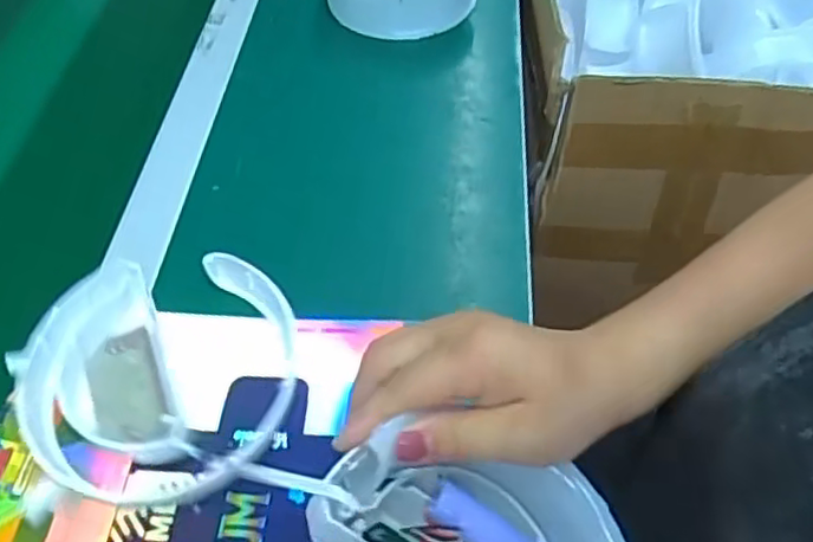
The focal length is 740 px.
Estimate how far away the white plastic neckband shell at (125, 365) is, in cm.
43.4
